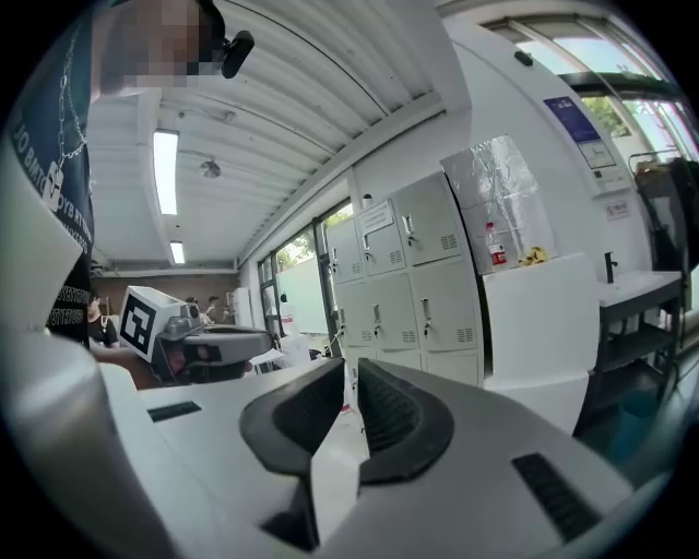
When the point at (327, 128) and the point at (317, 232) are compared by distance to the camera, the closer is the point at (327, 128).
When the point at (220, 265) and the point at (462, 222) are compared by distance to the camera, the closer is the point at (462, 222).
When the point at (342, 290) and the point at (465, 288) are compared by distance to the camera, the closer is the point at (465, 288).
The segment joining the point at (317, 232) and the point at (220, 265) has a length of 3.6 m.
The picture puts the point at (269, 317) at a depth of 3.9 m.
